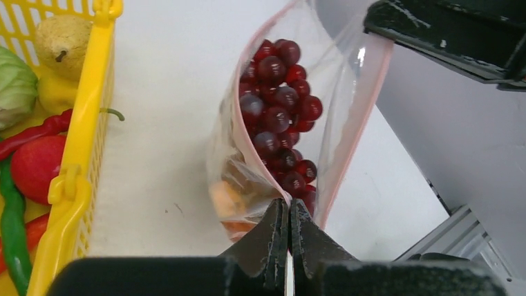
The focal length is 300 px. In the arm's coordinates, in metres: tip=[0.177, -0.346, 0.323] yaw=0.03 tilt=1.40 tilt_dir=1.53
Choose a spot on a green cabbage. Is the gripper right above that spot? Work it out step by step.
Green cabbage: pixel (15, 75)
Spot straight below the gripper: (201, 286)
Gap right in the image ≈ -0.249 m
Gap up in the image ≈ 0.195 m
Image right, in the arm's axes = (cos(yaw), sin(yaw)) = (cos(0.03), sin(0.03)) = (1.000, 0.030)
Image up, in the arm's axes = (-sin(yaw), cos(yaw)) = (-0.030, 1.000)
Move = gap right × image right + gap up × image up = -0.249 × (1.000, 0.030) + 0.195 × (-0.030, 1.000) = (-0.255, 0.188) m
Goal = tip + move = (0.177, -0.346) + (-0.255, 0.188) = (-0.078, -0.158) m
Length of the move = √((-0.255)² + 0.188²) = 0.317 m
Lined up (within 0.02 m)? 0.317 ≥ 0.02, so no
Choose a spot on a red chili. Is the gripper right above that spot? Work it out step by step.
Red chili: pixel (54, 126)
Spot straight below the gripper: (201, 286)
Gap right in the image ≈ -0.206 m
Gap up in the image ≈ 0.157 m
Image right, in the arm's axes = (cos(yaw), sin(yaw)) = (cos(0.03), sin(0.03)) = (1.000, 0.030)
Image up, in the arm's axes = (-sin(yaw), cos(yaw)) = (-0.030, 1.000)
Move = gap right × image right + gap up × image up = -0.206 × (1.000, 0.030) + 0.157 × (-0.030, 1.000) = (-0.211, 0.151) m
Goal = tip + move = (0.177, -0.346) + (-0.211, 0.151) = (-0.034, -0.195) m
Length of the move = √((-0.211)² + 0.151²) = 0.259 m
Lined up (within 0.02 m)? 0.259 ≥ 0.02, so no
